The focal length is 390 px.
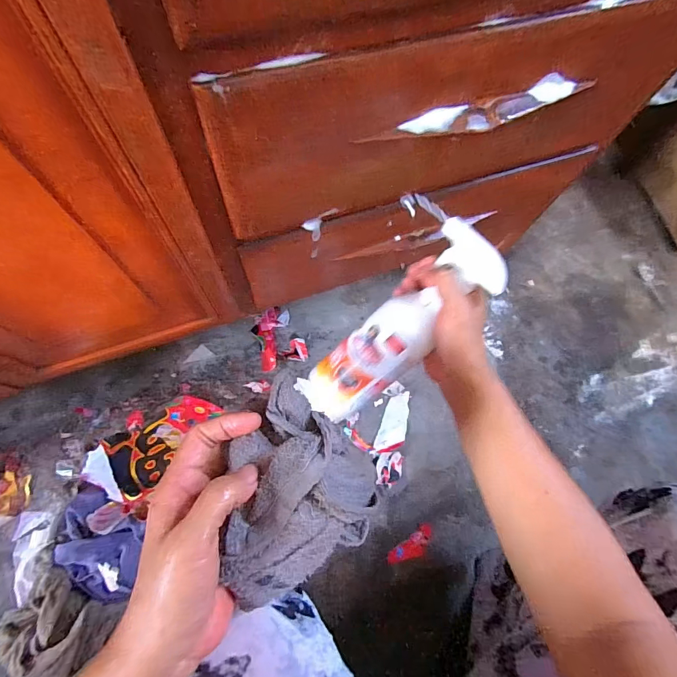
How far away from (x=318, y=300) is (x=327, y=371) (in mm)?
386

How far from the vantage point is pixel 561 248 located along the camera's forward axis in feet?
2.769

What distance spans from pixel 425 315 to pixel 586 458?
1.823ft

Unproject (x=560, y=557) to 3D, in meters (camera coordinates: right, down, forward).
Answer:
(0.177, 0.176, 0.312)

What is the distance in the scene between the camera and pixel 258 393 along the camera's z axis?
707 mm

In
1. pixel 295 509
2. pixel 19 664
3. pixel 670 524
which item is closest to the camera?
pixel 295 509

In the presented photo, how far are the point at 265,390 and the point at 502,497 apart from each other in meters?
0.460

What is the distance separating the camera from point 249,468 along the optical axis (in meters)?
0.258

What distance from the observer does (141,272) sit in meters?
0.379

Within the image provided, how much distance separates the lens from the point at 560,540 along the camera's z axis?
0.314 m

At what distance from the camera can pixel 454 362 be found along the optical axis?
1.188 feet

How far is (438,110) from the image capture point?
320mm

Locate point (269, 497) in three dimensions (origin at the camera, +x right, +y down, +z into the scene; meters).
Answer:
(-0.044, 0.102, 0.250)

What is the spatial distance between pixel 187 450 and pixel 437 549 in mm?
534

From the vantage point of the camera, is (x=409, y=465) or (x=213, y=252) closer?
(x=213, y=252)

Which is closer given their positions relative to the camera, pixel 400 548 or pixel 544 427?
pixel 400 548

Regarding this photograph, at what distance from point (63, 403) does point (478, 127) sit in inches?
29.29

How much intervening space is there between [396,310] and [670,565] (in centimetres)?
31.5

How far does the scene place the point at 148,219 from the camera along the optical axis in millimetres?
315

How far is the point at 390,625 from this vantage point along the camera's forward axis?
0.605 metres

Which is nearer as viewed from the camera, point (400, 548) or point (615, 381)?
point (400, 548)

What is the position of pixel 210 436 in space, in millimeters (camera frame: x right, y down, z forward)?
(-91, 70, 277)

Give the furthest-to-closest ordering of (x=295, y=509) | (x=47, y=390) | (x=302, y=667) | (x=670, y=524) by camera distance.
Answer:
(x=47, y=390)
(x=670, y=524)
(x=302, y=667)
(x=295, y=509)
